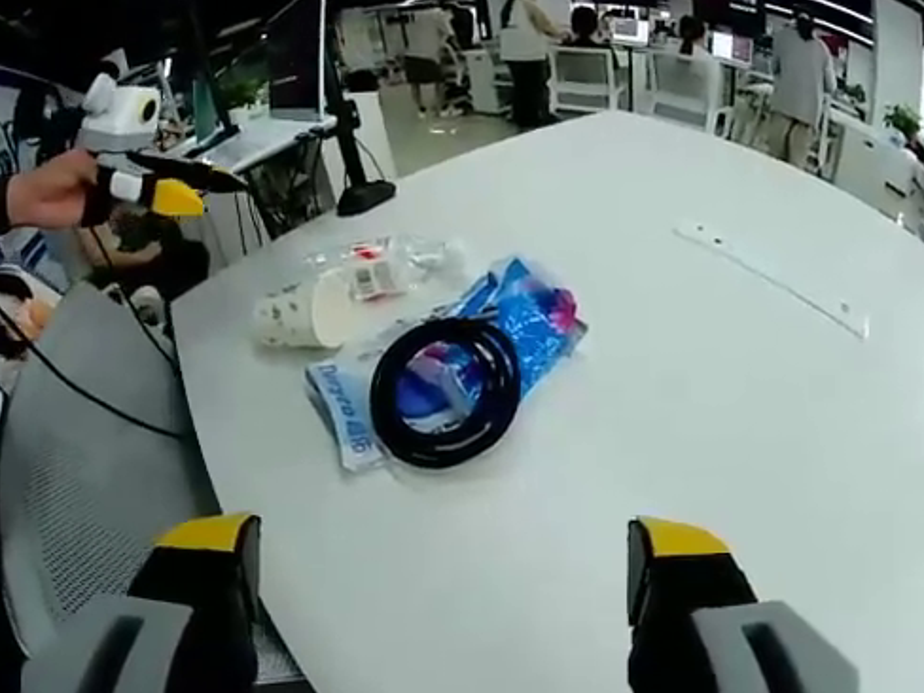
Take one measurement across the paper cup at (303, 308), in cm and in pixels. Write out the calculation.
True size ≈ 5.7 cm
Edge pixels: (303, 283), (303, 345)
Size in the image = 345 - 283 = 62 px
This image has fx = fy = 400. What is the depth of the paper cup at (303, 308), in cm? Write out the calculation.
Depth = focal length × true size / size in the image = 400 × 5.7 / 62 = 36.8 cm
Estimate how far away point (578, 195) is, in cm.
53.7
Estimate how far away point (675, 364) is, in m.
0.293
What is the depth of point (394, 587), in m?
0.208
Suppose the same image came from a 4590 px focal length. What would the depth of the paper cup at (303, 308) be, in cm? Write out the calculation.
Depth = focal length × true size / size in the image = 4590 × 5.7 / 62 = 422.0 cm
